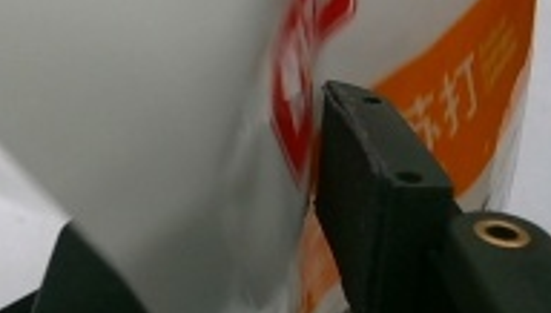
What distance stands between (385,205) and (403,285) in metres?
0.010

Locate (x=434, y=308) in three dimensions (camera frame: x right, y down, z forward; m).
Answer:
(0.018, 0.018, 0.076)

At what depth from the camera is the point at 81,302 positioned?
2.56 inches

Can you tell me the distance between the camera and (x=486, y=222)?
7.6 centimetres

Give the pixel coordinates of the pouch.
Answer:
[282,55]

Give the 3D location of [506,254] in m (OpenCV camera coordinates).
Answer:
(0.025, 0.010, 0.071)

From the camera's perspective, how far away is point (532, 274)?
68 mm

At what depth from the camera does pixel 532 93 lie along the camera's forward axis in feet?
1.095

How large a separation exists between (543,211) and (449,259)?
22.0 cm

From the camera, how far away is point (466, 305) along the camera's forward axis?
0.222 ft

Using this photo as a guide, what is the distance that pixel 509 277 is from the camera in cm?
6.7

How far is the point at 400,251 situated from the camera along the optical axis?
0.077 meters

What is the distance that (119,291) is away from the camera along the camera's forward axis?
0.221ft
